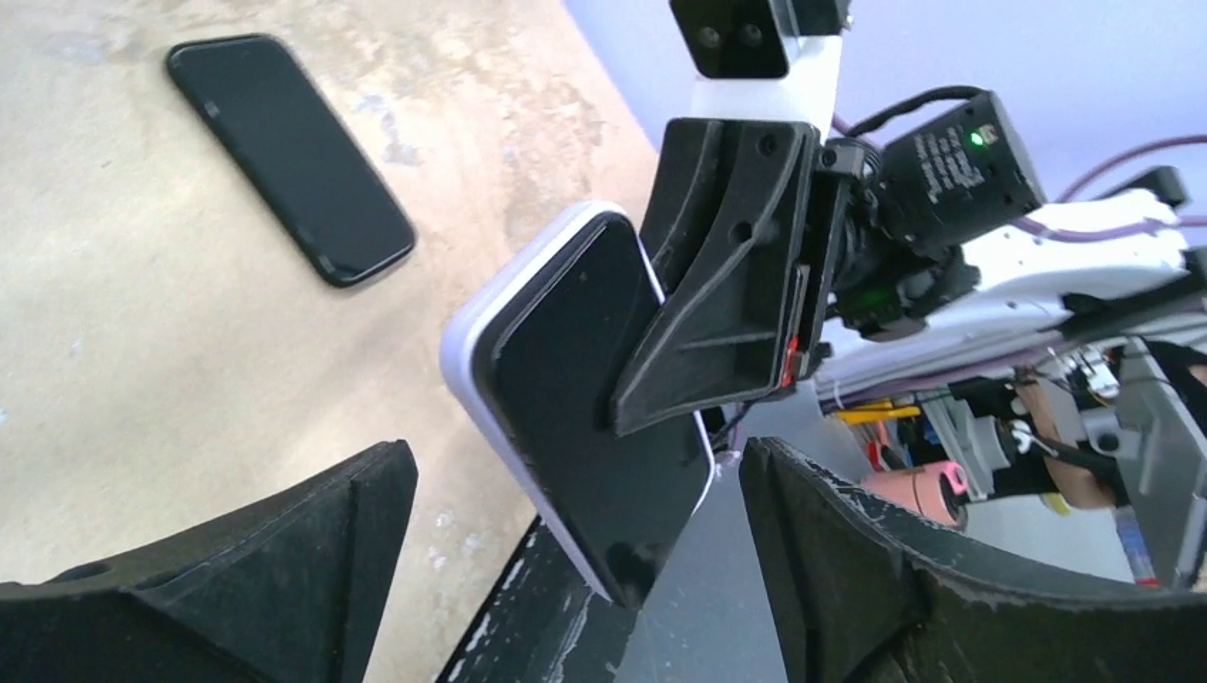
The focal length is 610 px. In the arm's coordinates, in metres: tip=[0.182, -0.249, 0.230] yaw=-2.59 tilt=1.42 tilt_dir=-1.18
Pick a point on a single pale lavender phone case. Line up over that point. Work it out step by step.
Single pale lavender phone case: pixel (491, 306)
Going straight down, the gripper lands at: (517, 471)
Offset right in the picture ≈ -0.026 m
Offset up in the picture ≈ 0.032 m
Picture right, in the arm's axes = (cos(yaw), sin(yaw)) = (cos(-2.59), sin(-2.59)) = (-0.852, -0.524)
Picture up, in the arm's axes = (-sin(yaw), cos(yaw)) = (0.524, -0.852)
Move = offset right × picture right + offset up × picture up = -0.026 × (-0.852, -0.524) + 0.032 × (0.524, -0.852) = (0.039, -0.014) m
Target = tip + move = (0.182, -0.249) + (0.039, -0.014) = (0.221, -0.263) m
Distance to move = √(0.039² + (-0.014)²) = 0.041 m
Already lined up (within 0.02 m)? 0.041 ≥ 0.02, so no
